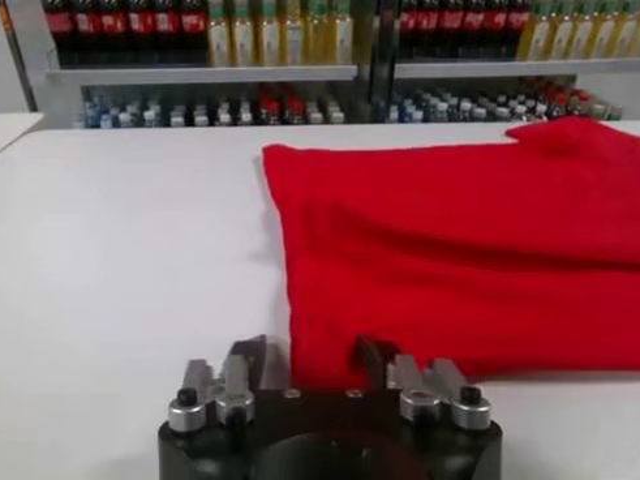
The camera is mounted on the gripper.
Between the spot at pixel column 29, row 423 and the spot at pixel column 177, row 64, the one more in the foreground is the spot at pixel column 29, row 423.
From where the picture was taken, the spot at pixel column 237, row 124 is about 4 ft away.
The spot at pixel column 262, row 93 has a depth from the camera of 5 ft.
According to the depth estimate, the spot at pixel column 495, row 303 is 1 ft from the camera.
